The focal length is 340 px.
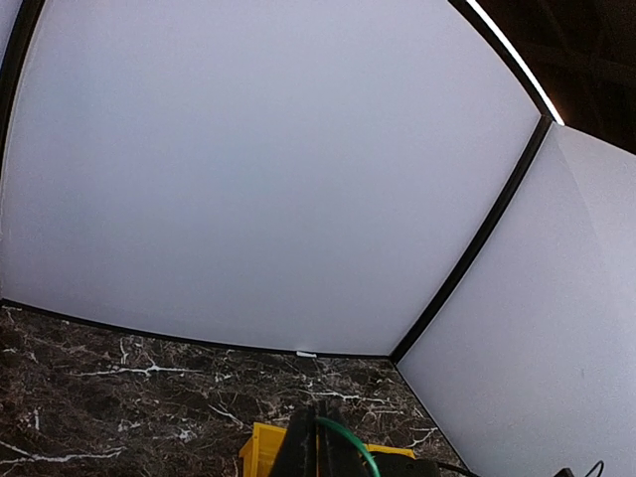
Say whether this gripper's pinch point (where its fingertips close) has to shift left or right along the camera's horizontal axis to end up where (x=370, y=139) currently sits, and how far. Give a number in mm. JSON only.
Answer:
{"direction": "right", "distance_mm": 123}

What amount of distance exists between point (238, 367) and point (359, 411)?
323 millimetres

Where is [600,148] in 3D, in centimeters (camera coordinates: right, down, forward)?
(80.6, -25.3, 68.1)

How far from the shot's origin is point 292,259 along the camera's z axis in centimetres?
76.1

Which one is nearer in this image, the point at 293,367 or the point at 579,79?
the point at 293,367

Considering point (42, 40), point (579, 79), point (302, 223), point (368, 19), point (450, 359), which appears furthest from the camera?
point (579, 79)

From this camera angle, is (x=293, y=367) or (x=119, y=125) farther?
(x=293, y=367)

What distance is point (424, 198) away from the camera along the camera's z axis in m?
0.821

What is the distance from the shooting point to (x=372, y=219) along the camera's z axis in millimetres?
788

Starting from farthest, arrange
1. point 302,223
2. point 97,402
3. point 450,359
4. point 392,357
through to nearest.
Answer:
1. point 392,357
2. point 450,359
3. point 302,223
4. point 97,402

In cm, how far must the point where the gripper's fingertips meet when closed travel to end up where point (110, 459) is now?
52.6

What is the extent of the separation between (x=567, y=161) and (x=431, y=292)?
59.4 cm

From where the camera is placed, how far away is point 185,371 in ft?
2.135

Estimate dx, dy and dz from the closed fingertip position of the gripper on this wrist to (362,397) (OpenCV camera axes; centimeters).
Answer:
(13.8, 36.6, 74.8)

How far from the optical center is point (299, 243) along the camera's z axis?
2.448 feet

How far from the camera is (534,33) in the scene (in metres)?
2.296

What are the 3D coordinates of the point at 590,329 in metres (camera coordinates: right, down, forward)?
(0.700, 0.223, 0.628)

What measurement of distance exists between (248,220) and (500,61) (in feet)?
2.404

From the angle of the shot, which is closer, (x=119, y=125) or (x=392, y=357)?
(x=119, y=125)

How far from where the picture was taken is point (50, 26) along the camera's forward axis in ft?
1.153

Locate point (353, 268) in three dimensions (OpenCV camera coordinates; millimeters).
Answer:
(109, 72, 848)

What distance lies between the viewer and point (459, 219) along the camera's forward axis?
0.913 metres

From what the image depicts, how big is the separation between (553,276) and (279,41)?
0.868 m

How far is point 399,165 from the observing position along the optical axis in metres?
0.740

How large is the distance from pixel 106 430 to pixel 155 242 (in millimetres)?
362

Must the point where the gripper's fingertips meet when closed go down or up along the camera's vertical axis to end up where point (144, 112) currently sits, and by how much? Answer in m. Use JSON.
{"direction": "up", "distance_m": 0.264}

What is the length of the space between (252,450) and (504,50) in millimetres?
3424
